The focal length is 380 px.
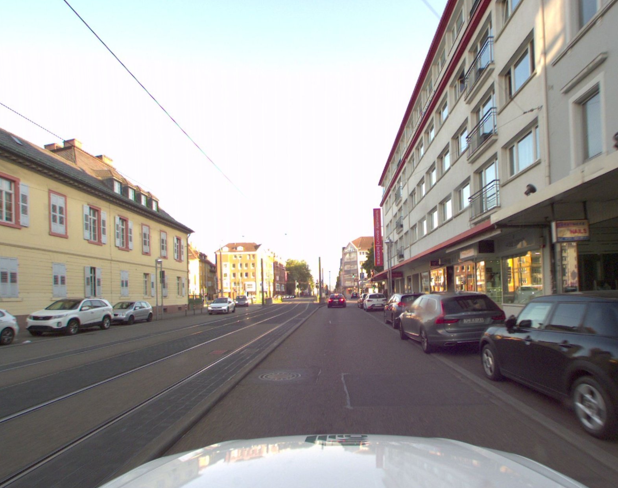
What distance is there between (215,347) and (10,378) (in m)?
4.55

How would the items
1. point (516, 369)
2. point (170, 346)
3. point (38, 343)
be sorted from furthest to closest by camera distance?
point (38, 343), point (170, 346), point (516, 369)

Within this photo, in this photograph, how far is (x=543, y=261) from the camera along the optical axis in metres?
11.5

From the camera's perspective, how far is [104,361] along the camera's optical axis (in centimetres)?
886

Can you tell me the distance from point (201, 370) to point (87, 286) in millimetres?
22270

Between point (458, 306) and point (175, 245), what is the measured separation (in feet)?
120

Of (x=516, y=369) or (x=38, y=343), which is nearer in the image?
(x=516, y=369)

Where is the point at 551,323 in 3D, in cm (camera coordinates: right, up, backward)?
(302, -97, -447)

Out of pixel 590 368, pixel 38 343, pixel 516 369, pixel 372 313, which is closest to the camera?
pixel 590 368

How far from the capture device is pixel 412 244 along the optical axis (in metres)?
31.8

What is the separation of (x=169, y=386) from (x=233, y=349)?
4119 millimetres

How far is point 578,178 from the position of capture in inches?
285

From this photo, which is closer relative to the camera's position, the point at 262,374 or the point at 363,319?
the point at 262,374

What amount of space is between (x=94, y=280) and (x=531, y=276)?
88.0 ft

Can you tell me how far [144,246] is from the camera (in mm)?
34084

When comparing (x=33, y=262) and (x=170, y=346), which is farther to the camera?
(x=33, y=262)

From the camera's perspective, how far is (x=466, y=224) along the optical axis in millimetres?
18661

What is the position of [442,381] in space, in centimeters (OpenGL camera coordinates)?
(230, -232, -616)

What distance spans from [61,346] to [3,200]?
10758mm

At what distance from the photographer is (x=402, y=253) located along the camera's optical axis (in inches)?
1499

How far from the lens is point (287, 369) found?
7.58 metres

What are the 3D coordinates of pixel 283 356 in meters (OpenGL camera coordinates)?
(-0.60, -2.75, -9.20)

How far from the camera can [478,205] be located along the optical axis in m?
17.5
